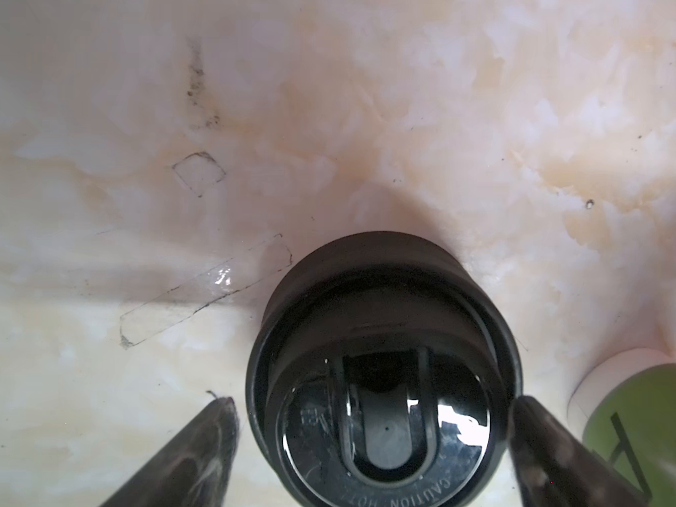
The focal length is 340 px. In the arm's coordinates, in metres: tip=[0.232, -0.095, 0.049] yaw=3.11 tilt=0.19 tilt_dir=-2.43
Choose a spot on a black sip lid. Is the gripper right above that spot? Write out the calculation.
Black sip lid: pixel (386, 381)
Where the gripper would land: (366, 422)
Offset right in the picture ≈ 0.006 m
Offset up in the picture ≈ 0.011 m
Picture right, in the arm's axes = (cos(yaw), sin(yaw)) = (cos(3.11), sin(3.11)) = (-1.000, 0.032)
Picture up, in the arm's axes = (-sin(yaw), cos(yaw)) = (-0.032, -1.000)
Move = offset right × picture right + offset up × picture up = 0.006 × (-1.000, 0.032) + 0.011 × (-0.032, -1.000) = (-0.006, -0.011) m
Goal = tip + move = (0.232, -0.095) + (-0.006, -0.011) = (0.226, -0.106) m
Distance to move = √((-0.006)² + (-0.011)²) = 0.013 m
Lined up (within 0.02 m)? 0.013 < 0.02, so yes
